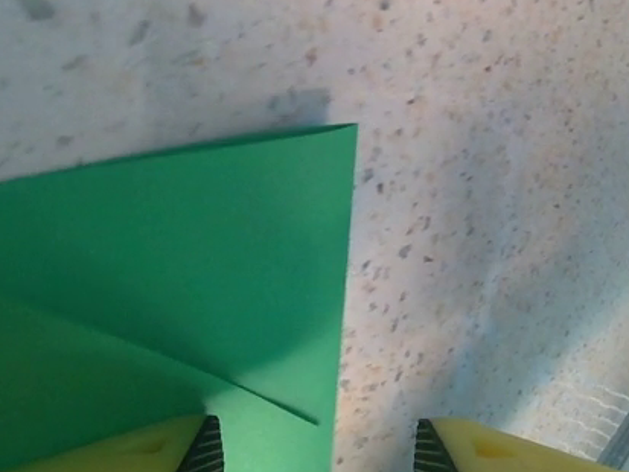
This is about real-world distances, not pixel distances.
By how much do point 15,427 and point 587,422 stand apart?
35.5cm

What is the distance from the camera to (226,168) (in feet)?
0.287

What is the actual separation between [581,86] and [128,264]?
0.171 m

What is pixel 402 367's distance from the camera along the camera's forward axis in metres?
0.152

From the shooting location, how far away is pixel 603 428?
0.406 m

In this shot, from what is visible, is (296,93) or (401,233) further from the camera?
(401,233)

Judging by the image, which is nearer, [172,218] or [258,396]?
[172,218]

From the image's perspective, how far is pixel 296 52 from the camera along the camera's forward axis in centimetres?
9.4

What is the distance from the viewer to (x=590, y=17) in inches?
7.34

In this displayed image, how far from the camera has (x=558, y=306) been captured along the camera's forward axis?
0.244 metres

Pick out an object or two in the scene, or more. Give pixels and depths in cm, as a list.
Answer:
- paper (128, 273): 8.0 cm

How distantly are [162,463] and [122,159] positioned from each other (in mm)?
39

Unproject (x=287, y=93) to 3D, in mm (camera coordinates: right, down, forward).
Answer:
(-4, -23, 95)

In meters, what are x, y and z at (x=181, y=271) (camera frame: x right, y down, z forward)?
(-0.019, 0.005, 0.086)

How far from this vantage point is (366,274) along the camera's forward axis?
0.127 m

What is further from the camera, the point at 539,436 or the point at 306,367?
the point at 539,436

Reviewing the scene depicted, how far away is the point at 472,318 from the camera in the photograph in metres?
0.178

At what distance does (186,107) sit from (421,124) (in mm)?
62
